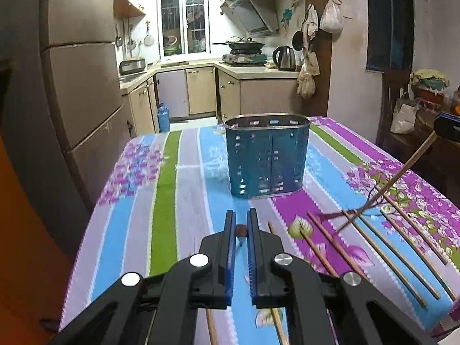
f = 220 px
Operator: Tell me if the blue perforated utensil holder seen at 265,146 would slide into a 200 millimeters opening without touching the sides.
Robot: yes
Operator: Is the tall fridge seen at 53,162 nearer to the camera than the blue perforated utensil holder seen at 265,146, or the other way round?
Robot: The blue perforated utensil holder is in front.
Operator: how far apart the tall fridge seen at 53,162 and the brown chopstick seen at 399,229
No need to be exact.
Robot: Close to 980 millimeters.
